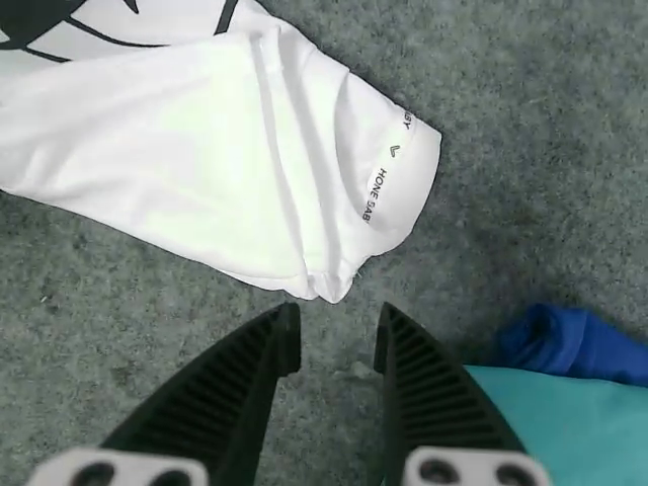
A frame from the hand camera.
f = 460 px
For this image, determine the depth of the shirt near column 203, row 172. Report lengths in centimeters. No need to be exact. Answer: About 21 centimeters
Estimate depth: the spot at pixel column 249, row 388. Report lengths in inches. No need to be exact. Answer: About 4 inches
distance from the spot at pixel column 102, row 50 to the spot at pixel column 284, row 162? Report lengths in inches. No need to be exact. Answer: About 4 inches
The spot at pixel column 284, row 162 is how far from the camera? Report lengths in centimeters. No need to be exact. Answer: About 22 centimeters
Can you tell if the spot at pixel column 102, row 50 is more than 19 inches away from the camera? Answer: No
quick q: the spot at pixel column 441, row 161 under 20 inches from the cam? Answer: Yes
